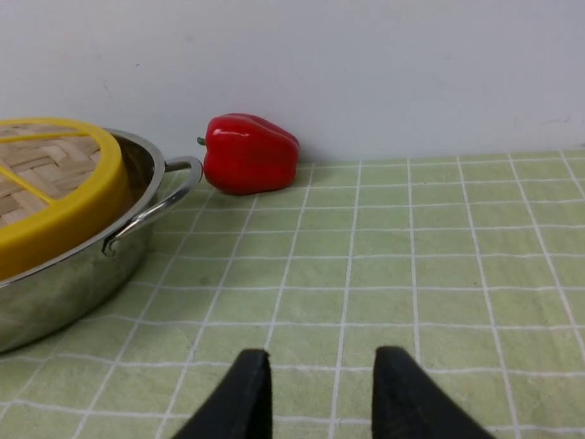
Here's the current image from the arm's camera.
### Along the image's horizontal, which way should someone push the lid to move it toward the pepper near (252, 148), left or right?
right

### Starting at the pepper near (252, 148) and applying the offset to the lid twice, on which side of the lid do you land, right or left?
left

